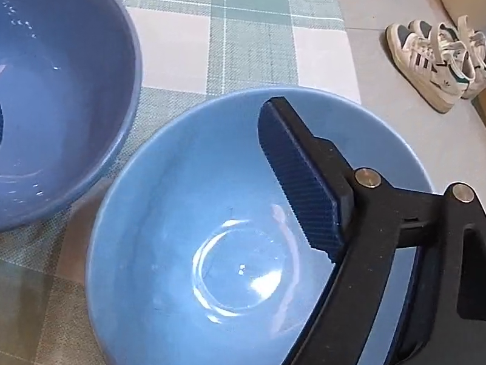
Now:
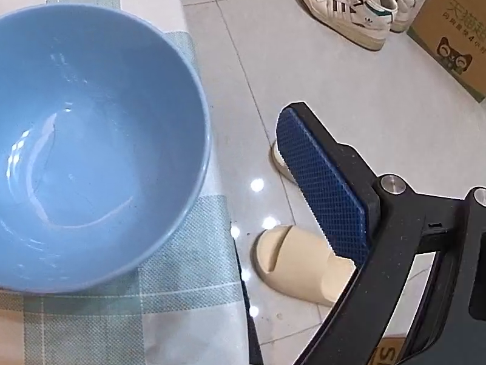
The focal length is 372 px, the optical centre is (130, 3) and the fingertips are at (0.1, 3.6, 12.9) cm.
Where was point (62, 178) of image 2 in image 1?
[231, 273]
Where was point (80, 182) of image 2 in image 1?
[249, 276]
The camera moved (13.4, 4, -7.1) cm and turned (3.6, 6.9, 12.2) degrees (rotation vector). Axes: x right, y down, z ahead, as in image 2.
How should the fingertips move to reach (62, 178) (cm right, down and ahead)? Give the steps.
Same point in image 1: (231, 273)
Lens distortion: too large to triangulate
Depth ≈ 24.8 cm
Right of the camera ≈ -5.0 cm
Down from the camera ≈ 12.9 cm
From the fingertips = (right, down, depth) − fingertips = (-5.0, 12.9, 24.8) − (0.1, 3.6, 12.9) = (-5.1, 9.3, 11.9) cm
Between the fingers? no
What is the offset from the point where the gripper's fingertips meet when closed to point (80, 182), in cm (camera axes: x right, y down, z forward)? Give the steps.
Same point in image 1: (249, 276)
Lens distortion: too large to triangulate
Depth ≈ 24.5 cm
Right of the camera ≈ -3.6 cm
Down from the camera ≈ 13.0 cm
From the fingertips = (right, down, depth) − fingertips = (-3.6, 13.0, 24.5) − (0.1, 3.6, 12.9) = (-3.7, 9.4, 11.6) cm
Between the fingers? no
